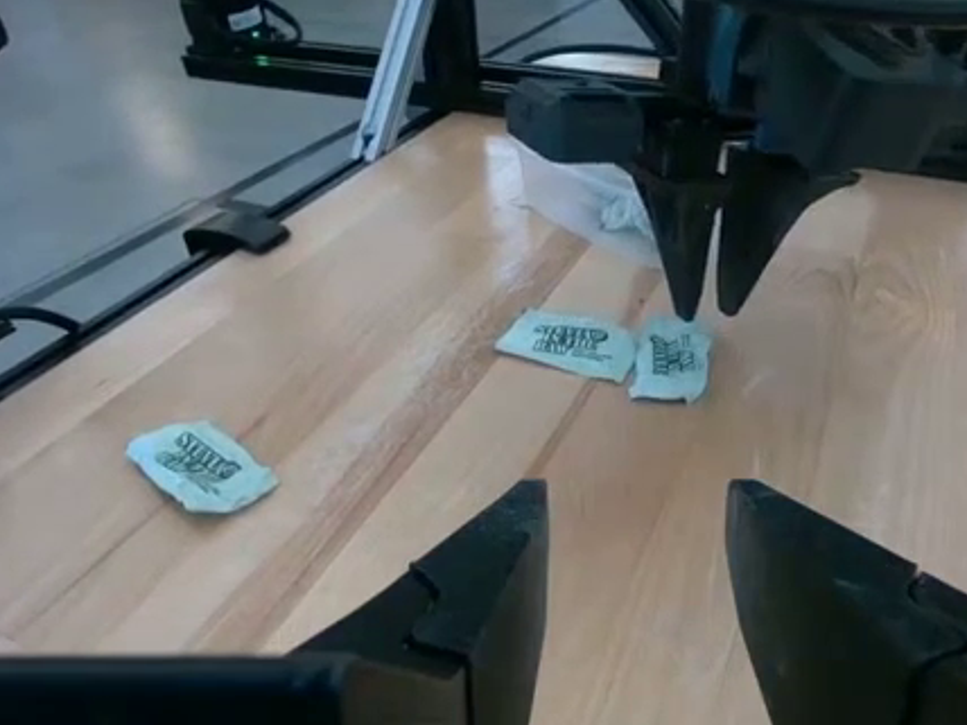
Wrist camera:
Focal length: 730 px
The overall length of the white sachet seen at x=584, y=346 works out to 0.060 meters.
